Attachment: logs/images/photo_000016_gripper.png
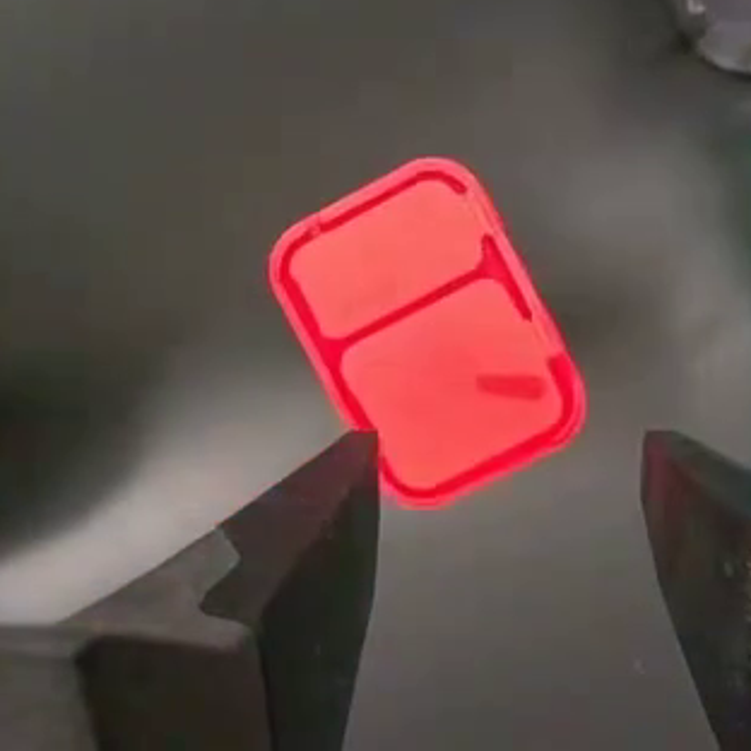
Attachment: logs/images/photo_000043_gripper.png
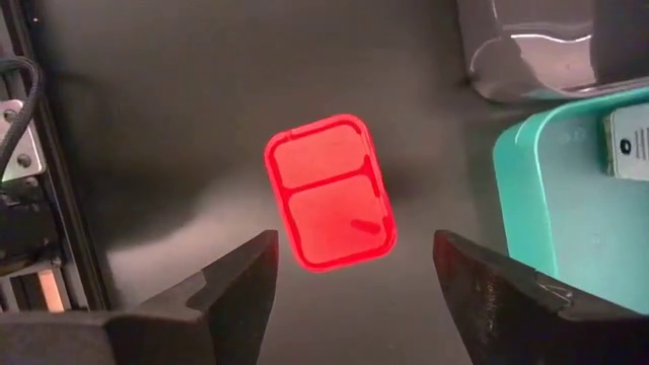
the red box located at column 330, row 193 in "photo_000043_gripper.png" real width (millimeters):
48
